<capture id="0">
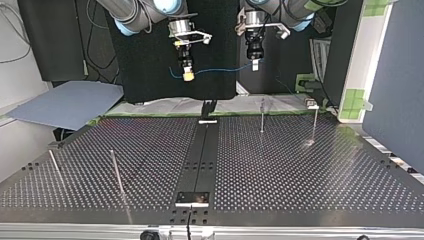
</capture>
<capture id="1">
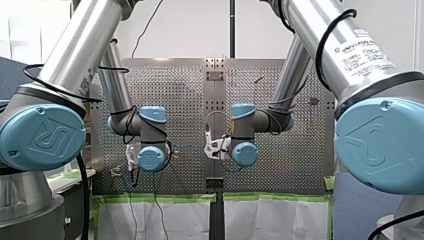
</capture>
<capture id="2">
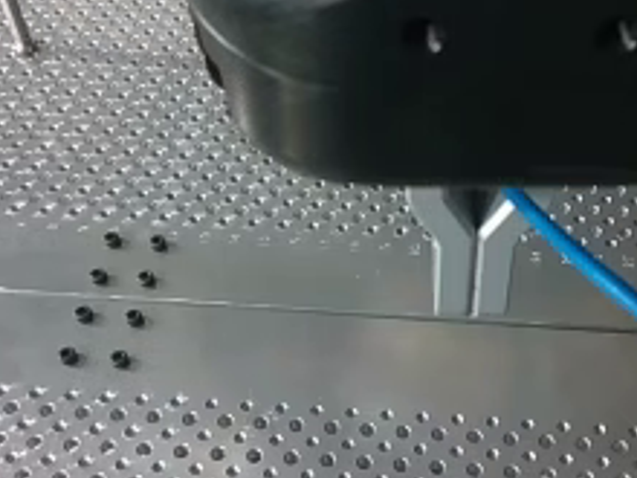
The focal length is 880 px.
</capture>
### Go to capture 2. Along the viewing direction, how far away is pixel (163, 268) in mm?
576 mm

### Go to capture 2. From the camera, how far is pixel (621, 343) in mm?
517 mm

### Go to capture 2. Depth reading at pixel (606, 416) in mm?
485 mm

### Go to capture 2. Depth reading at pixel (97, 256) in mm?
585 mm

